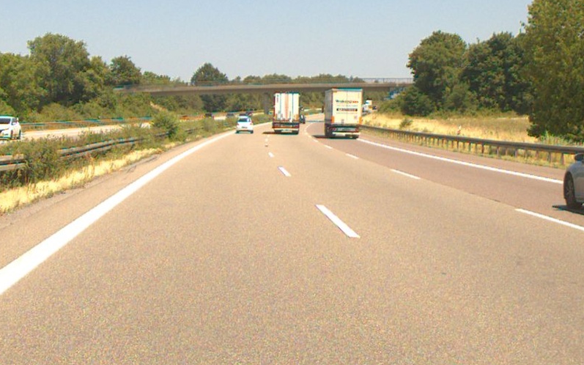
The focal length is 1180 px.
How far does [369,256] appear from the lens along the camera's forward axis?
13.8m

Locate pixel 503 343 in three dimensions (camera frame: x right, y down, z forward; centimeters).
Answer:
(149, 108, 852)

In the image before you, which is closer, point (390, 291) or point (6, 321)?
point (6, 321)

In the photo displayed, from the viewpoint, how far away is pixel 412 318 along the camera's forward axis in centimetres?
945

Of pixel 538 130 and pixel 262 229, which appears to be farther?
pixel 538 130

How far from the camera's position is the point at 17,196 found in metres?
21.7

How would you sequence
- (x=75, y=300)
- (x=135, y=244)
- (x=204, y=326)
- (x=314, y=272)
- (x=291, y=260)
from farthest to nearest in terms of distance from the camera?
(x=135, y=244), (x=291, y=260), (x=314, y=272), (x=75, y=300), (x=204, y=326)

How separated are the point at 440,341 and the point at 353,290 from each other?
250cm

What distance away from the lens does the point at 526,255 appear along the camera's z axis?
14.5 metres

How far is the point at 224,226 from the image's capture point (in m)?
17.4

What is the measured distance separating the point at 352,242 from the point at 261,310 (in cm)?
560

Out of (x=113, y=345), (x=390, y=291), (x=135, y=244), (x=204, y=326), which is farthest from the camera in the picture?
(x=135, y=244)

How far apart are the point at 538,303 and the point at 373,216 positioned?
9420 mm

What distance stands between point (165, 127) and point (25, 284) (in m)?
62.7

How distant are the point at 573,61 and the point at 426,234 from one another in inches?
1700

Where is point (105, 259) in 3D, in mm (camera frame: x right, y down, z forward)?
(-2085, 815, 13198)

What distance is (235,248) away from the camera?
570 inches

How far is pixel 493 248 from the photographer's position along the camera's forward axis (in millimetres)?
15023

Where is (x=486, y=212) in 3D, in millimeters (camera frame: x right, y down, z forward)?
(3409, 501, 21016)

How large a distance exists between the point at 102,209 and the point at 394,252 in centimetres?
766

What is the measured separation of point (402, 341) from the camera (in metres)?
8.47

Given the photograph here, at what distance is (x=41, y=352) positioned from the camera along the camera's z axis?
7850mm

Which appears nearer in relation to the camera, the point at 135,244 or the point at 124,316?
the point at 124,316
